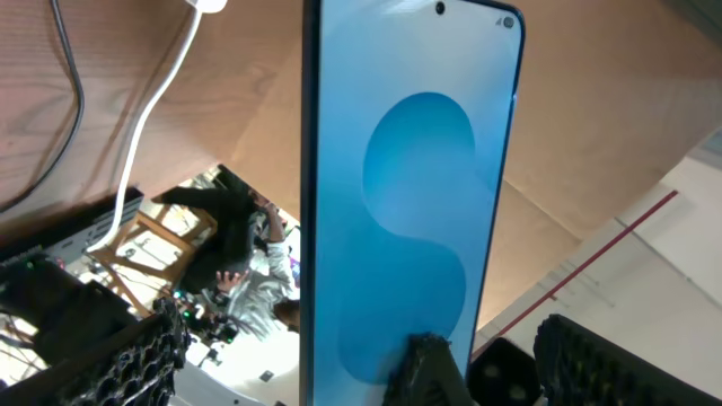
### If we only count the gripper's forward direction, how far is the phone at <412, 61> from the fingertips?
4.0cm ahead.

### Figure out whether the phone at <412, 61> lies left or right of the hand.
Right, I think.

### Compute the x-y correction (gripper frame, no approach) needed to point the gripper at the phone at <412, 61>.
It's 1.5cm to the right and 6.3cm up in the gripper's frame.

